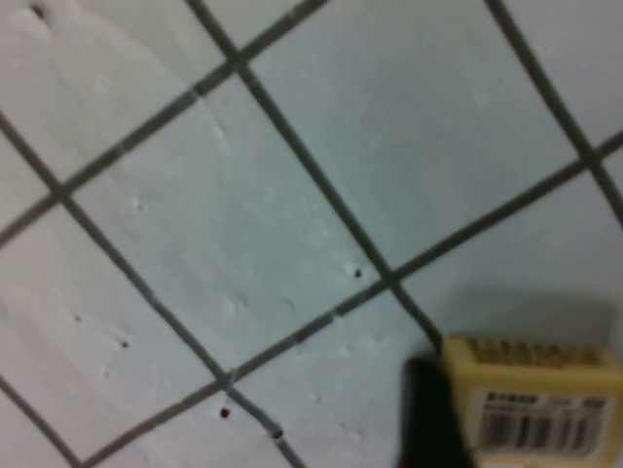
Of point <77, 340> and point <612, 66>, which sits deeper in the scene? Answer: point <77, 340>
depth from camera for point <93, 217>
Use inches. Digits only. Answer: 4.9
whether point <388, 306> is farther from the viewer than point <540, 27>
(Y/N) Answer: Y.
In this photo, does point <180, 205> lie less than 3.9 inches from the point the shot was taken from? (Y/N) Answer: N.
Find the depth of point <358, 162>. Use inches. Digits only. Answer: 4.7
